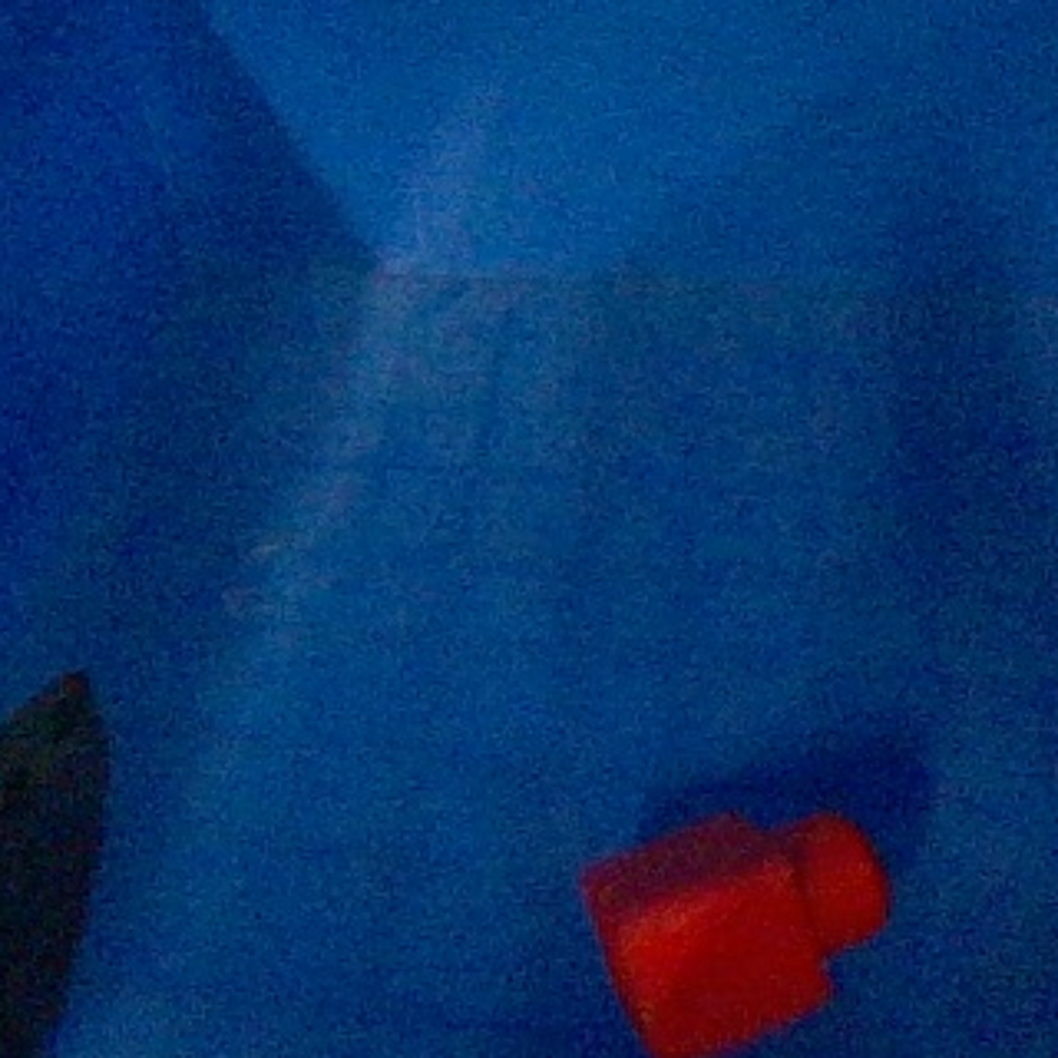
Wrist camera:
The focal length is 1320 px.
Would the red block at x=729, y=930 make it through a 2 centimetres-wide passage? Return a boolean.
False

What's the end-to-end length of the red block at x=729, y=930 (centimetres)?
Around 6.1 centimetres

